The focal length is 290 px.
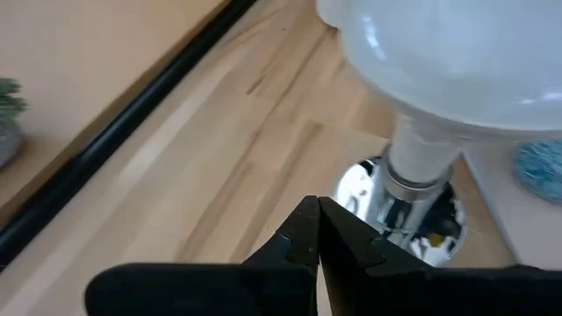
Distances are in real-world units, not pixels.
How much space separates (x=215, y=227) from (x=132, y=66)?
0.30 m

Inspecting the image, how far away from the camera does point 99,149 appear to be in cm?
29.6

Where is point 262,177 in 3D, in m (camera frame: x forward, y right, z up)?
(0.265, -0.020, -0.016)

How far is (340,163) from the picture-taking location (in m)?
0.26

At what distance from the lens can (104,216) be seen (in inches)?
10.37

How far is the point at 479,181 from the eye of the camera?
0.753 ft

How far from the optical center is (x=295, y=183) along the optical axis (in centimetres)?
25.7

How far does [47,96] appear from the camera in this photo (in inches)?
15.65

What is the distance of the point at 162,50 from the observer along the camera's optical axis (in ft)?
1.40

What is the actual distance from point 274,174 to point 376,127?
11.1 cm

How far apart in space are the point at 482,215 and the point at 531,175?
43 millimetres

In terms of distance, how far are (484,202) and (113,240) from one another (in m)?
0.31

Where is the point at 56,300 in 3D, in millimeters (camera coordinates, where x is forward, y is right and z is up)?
(223, -180, -111)

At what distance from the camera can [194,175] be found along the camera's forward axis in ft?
0.91

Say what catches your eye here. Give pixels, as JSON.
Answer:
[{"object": "round shiny metal socket", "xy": [399, 209]}]

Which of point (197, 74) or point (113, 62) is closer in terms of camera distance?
point (197, 74)

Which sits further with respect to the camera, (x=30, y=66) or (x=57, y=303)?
(x=30, y=66)

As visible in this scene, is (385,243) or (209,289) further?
(385,243)
